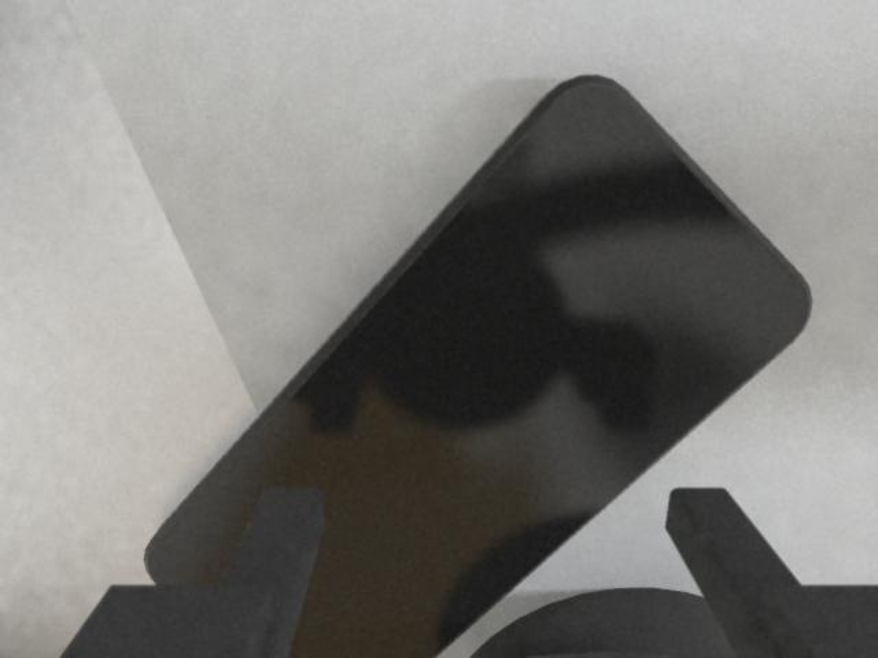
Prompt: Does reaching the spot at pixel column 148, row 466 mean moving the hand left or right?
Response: Left

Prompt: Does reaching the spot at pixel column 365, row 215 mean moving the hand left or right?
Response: Left

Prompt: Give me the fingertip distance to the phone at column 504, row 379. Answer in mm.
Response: 25 mm

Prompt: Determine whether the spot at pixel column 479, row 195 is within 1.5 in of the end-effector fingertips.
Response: Nope

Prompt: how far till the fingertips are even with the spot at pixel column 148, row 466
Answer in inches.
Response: 1.0 in

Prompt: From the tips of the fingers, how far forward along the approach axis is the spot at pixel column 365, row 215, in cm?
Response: 2.7 cm

